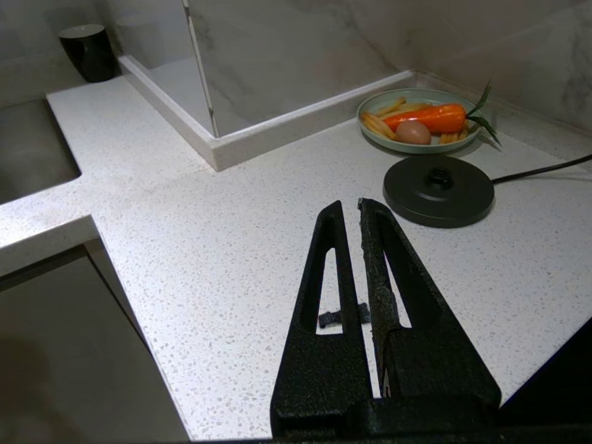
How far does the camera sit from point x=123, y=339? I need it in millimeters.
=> 673 mm
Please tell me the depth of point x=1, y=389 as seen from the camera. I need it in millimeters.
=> 610 mm
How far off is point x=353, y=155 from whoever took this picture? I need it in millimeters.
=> 583 mm
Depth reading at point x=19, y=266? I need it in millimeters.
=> 523 mm
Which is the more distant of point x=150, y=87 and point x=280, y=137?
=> point x=150, y=87
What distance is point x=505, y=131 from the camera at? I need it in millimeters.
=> 576 mm
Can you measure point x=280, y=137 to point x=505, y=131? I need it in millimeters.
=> 340 mm
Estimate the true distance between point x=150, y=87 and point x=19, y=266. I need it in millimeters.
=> 377 mm
